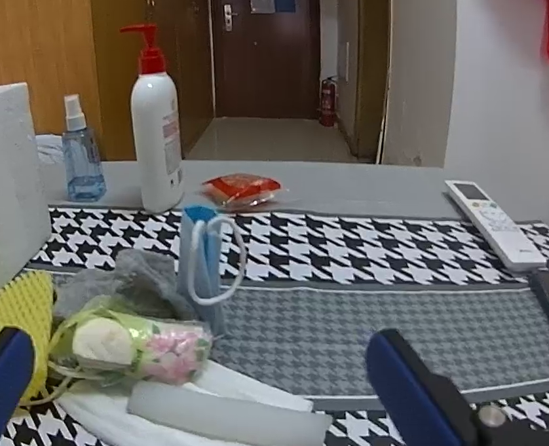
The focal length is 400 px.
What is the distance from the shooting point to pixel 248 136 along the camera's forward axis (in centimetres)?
330.8

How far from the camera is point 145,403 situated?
0.638 ft

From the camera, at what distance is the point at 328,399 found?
0.219m

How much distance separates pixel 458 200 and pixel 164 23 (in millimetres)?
2165

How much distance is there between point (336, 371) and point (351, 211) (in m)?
0.228

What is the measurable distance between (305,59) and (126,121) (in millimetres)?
2479

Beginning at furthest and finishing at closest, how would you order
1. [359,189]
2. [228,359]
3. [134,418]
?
[359,189] → [228,359] → [134,418]

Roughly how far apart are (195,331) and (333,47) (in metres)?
3.827

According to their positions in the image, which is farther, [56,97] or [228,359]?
[56,97]

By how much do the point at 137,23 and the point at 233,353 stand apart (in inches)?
73.22

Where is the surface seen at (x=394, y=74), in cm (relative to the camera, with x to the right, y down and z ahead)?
(62.9, -72.9, 187.0)

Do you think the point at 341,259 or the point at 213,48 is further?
the point at 213,48

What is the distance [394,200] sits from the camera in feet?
1.528

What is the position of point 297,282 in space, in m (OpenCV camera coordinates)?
(0.019, 0.047, 0.320)

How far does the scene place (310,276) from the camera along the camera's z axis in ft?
1.074

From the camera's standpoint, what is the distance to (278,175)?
0.521 meters

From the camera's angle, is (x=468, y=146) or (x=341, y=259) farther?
(x=468, y=146)

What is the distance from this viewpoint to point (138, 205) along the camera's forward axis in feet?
1.425

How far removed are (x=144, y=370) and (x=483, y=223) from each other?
354 millimetres

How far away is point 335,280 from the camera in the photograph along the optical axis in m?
0.323

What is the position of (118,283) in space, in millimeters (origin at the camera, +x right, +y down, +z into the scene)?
(-87, 35, 213)

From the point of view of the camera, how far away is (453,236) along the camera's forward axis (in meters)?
0.394

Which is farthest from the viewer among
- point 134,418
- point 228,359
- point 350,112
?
point 350,112
